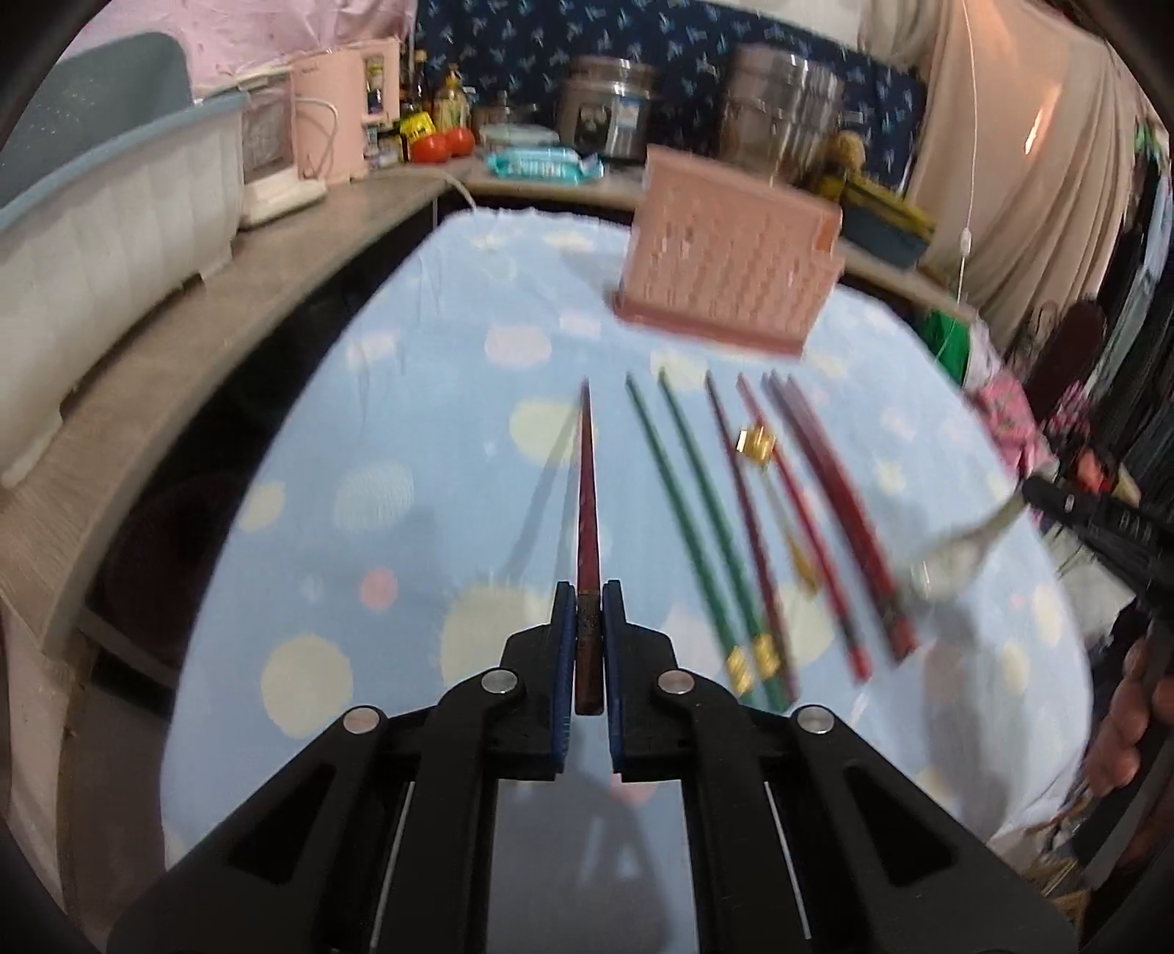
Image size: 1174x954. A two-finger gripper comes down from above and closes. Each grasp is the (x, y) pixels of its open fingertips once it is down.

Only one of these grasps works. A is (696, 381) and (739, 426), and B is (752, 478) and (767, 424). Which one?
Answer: B

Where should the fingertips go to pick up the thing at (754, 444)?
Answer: [[740, 470], [770, 426]]

